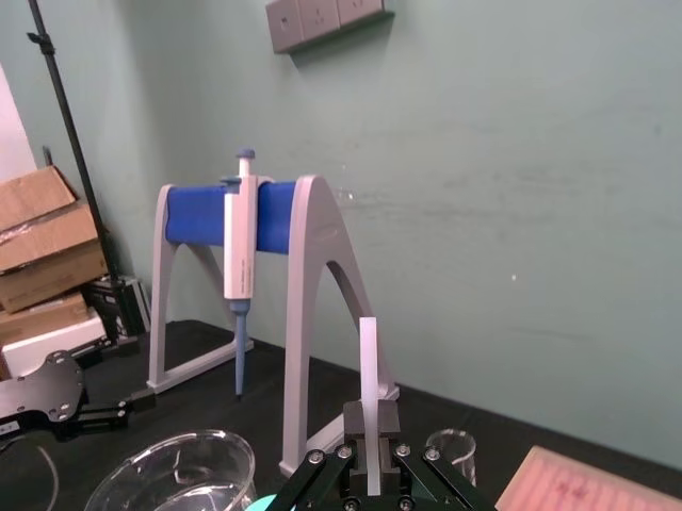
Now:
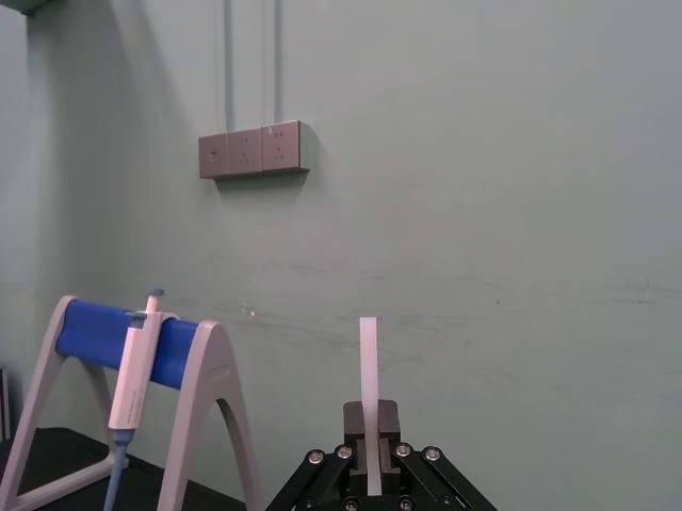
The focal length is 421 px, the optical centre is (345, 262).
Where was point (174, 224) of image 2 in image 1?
[256, 114]
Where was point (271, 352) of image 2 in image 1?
[374, 234]
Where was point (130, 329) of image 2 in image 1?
[227, 196]
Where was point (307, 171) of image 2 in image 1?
[392, 16]
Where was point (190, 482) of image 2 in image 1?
[312, 358]
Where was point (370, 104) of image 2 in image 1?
out of view
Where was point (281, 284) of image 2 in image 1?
[377, 158]
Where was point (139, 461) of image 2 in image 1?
[261, 343]
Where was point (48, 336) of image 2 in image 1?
[156, 226]
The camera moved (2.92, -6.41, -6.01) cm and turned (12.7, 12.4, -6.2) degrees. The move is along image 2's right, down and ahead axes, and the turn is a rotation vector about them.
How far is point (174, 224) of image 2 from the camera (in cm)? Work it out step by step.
In image 1: (256, 114)
Lens distortion: small
Corrected for the turn = (256, 114) rotated by (-12.7, -12.4, 6.2) degrees = (175, 193)
Shift in y = 193 − 224 = -31 px
Pixels from centre = 193 − 262 = -69 px
Depth = (focal length × move down − pixels from centre × move ahead) / shift = (421 × (-6.41) − (-69) × (-6.01)) / (-31) = (-2698.61 − 414.69) / (-31) = -3113.3 / (-31) = 100.4 cm
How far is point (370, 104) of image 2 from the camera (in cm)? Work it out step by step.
In image 1: out of view, so can't triangulate
Depth by eye ≈ 73.7 cm
